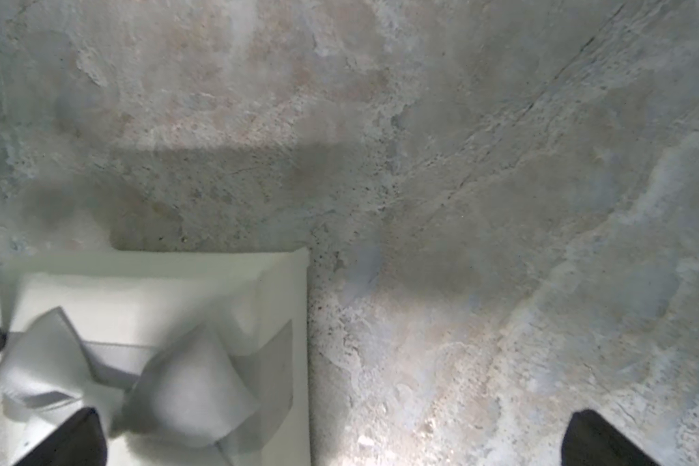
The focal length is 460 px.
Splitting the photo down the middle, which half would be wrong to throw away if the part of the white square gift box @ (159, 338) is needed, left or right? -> left
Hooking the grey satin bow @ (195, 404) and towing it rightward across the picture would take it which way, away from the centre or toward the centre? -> toward the centre
